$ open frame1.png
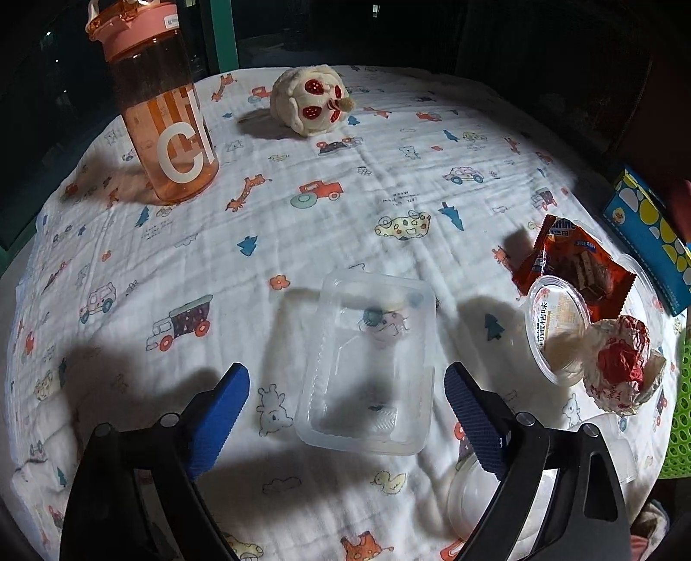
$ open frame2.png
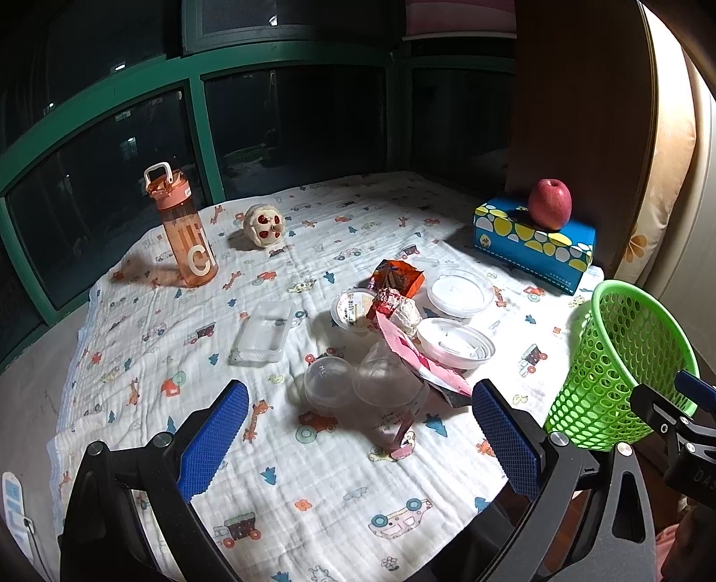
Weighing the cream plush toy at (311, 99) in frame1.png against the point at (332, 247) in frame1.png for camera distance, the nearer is the point at (332, 247) in frame1.png.
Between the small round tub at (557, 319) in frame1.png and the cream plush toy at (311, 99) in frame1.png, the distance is 28.6 centimetres.
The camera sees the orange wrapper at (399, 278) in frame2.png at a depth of 36.0 centimetres.
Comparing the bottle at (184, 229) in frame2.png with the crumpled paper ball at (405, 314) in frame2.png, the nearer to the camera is the crumpled paper ball.
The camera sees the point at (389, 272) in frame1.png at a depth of 17.4 centimetres.
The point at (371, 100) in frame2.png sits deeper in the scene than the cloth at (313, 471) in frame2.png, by 47.4 centimetres.
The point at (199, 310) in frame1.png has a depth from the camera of 15.7 centimetres.
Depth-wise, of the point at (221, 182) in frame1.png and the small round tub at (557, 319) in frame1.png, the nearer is the small round tub at (557, 319) in frame1.png.
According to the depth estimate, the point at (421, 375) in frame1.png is 14.0 centimetres from the camera.
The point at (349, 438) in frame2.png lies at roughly 24.7 centimetres from the camera.
